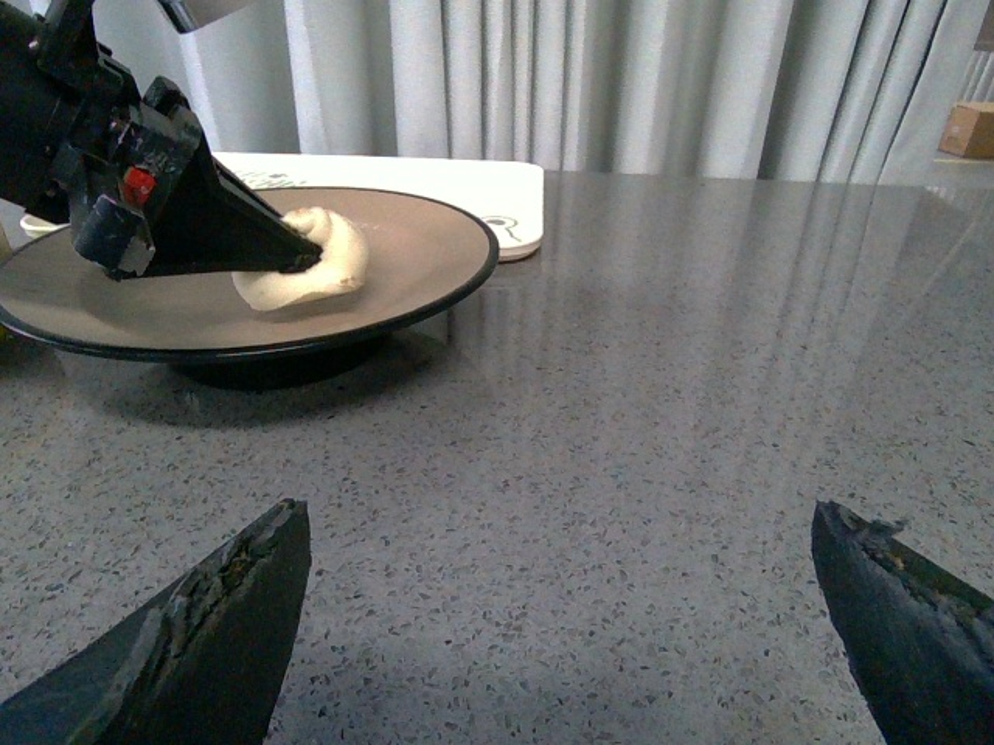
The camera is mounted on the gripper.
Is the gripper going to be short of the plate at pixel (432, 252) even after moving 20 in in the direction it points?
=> No
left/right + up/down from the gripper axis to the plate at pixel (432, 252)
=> 1.7 in to the left, 1.3 in down
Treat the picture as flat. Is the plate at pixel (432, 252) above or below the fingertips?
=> Above
